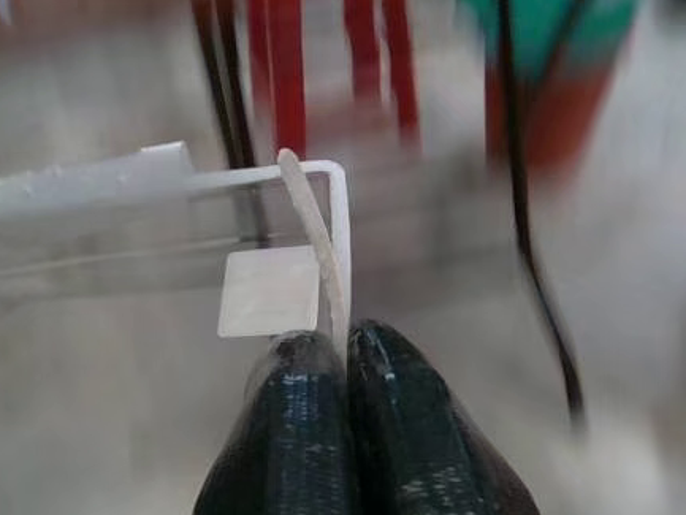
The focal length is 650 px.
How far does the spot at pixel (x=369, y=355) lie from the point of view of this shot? 81 mm
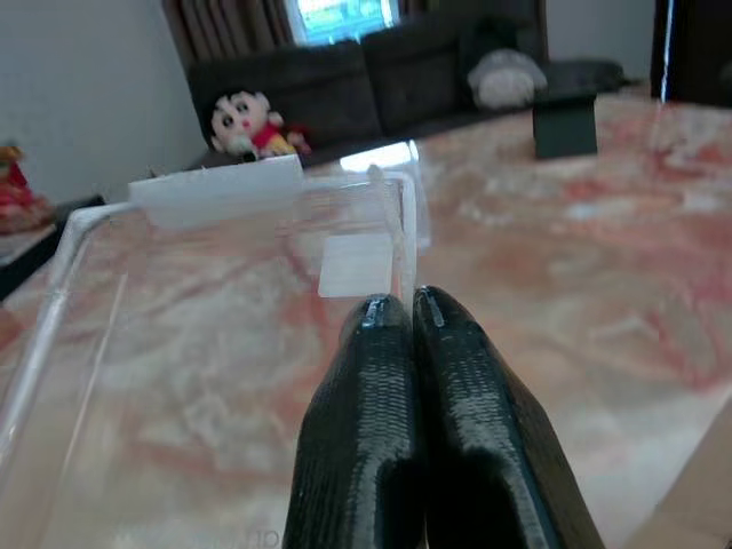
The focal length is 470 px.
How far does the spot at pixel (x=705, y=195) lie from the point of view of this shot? 382 mm
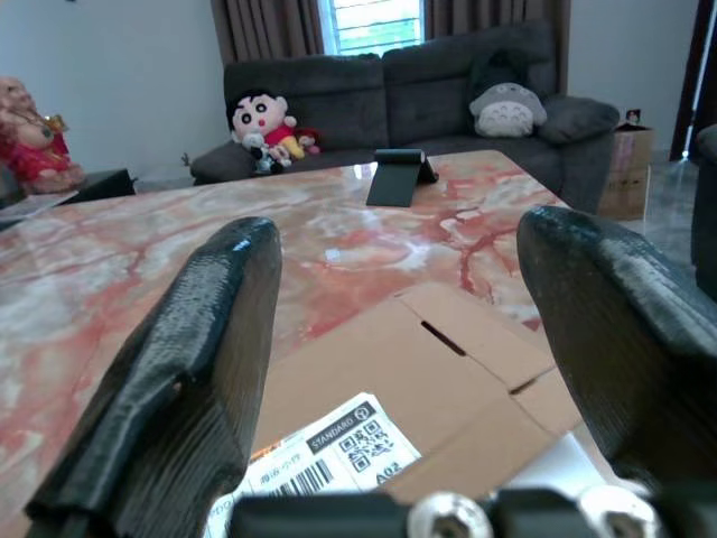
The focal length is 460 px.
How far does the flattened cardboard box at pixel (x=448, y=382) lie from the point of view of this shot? 237 mm
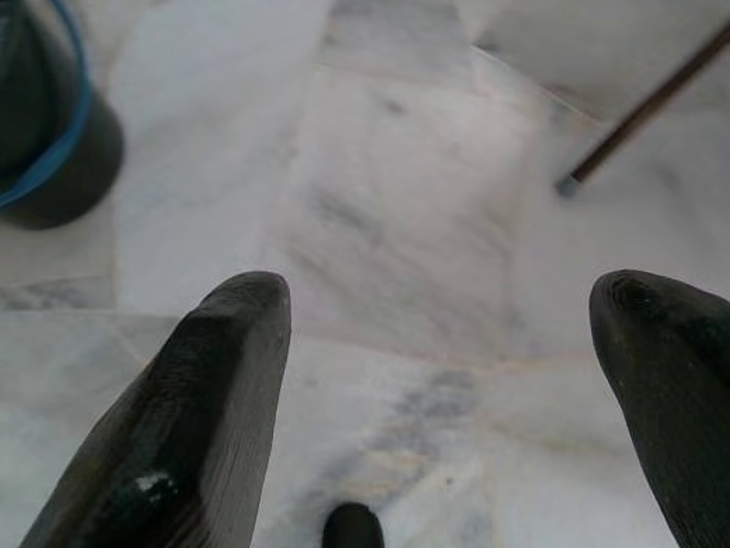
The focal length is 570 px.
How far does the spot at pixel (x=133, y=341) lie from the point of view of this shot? 745 mm
